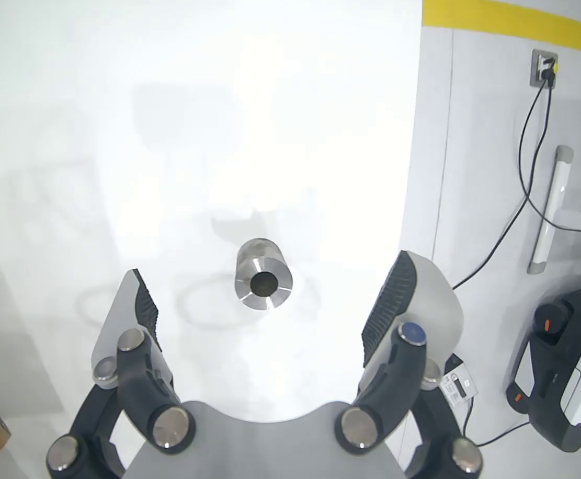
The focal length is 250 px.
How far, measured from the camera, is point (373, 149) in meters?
0.194

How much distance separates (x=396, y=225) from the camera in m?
0.216

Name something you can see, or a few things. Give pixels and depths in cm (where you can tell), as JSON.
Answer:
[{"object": "black cable", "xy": [522, 140]}, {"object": "dark bore", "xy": [263, 282], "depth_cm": 16.0}]

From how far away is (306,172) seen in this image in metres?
0.191

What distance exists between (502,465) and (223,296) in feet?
7.164

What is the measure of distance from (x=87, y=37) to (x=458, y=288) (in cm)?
112.5

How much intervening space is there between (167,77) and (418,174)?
2.599 feet

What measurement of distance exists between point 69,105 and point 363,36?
0.204m

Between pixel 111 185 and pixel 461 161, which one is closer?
pixel 111 185

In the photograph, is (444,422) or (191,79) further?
(191,79)

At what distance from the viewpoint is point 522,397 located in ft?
3.697

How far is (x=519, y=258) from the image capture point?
95.3cm

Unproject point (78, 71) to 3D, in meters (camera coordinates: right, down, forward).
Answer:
(-0.137, -0.109, 0.148)

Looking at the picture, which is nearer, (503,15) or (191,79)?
(191,79)

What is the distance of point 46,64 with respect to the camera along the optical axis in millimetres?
143

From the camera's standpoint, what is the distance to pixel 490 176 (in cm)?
83.9

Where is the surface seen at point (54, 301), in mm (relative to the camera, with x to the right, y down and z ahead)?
(-193, 51, 188)

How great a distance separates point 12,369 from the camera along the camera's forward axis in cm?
19.9
